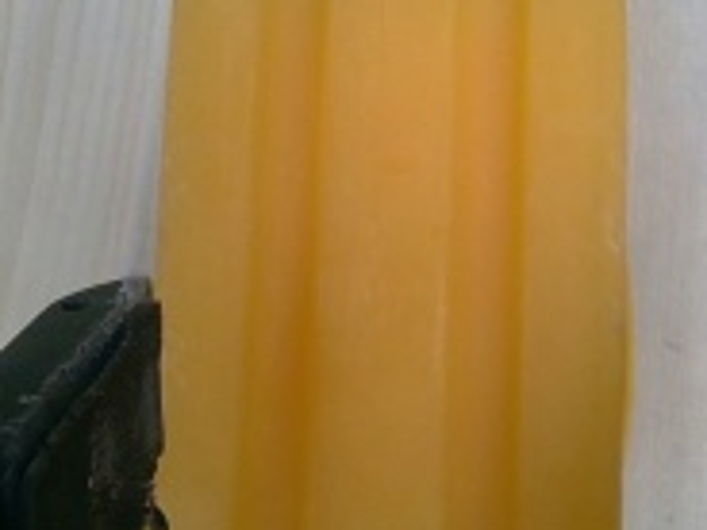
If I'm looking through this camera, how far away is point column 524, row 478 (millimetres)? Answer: Somewhere near 115 millimetres.
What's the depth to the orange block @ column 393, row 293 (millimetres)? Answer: Maybe 120 millimetres.
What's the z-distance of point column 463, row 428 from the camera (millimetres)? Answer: Roughly 118 millimetres from the viewpoint.
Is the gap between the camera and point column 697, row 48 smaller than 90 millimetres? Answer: No
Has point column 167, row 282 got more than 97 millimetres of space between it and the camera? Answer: Yes
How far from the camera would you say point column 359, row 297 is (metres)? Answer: 0.121 metres.
